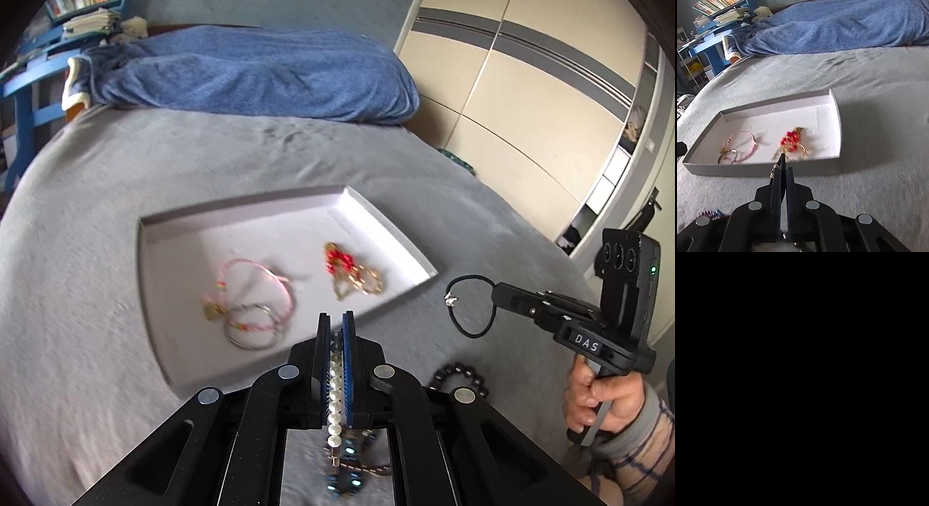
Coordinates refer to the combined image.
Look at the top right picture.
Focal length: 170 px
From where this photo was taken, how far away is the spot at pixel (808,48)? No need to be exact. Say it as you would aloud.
Eight hundred sixty-seven millimetres

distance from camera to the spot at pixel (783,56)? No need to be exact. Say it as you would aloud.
Eight hundred ninety-one millimetres

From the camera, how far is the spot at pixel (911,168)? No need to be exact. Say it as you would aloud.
One hundred ninety-five millimetres

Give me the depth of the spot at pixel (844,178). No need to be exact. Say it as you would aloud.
Two hundred fifteen millimetres

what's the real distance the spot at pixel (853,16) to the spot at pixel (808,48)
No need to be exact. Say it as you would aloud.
Three hundred forty-five millimetres

